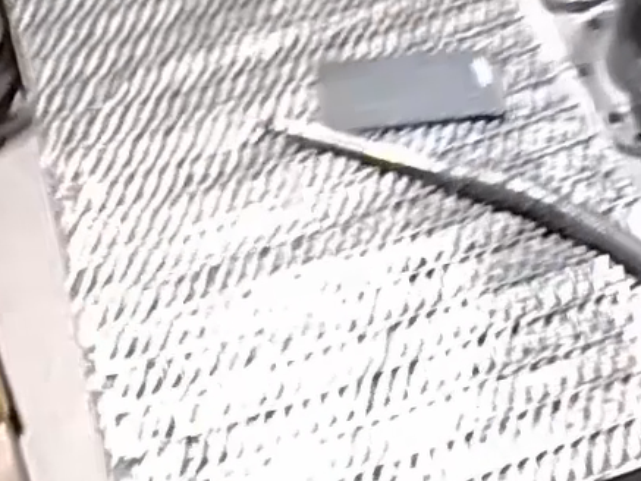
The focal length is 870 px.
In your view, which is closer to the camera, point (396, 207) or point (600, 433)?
point (600, 433)

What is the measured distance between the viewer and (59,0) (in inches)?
28.34

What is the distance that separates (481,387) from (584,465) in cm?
8.1

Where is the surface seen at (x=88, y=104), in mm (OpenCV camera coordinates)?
(-169, -99, 679)

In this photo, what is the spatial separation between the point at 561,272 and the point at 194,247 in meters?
0.254

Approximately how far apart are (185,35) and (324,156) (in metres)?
0.156

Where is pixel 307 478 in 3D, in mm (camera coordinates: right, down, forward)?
(-8, 149, 537)

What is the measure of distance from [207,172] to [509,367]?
0.258 meters

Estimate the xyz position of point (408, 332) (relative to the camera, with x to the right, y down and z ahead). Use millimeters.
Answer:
(59, 61, 569)

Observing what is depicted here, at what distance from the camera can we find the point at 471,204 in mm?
601

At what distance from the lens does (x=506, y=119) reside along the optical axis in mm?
629

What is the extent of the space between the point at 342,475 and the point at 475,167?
0.755ft

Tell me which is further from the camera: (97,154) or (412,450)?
(97,154)

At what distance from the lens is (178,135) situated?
662mm

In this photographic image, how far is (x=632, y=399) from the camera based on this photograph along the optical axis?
52.6 cm

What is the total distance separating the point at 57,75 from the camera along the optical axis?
0.688 meters

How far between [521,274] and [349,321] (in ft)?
0.394

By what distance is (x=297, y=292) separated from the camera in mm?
593

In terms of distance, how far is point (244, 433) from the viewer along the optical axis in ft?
1.822

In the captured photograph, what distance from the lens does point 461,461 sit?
1.720 ft

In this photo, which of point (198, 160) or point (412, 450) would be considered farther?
point (198, 160)
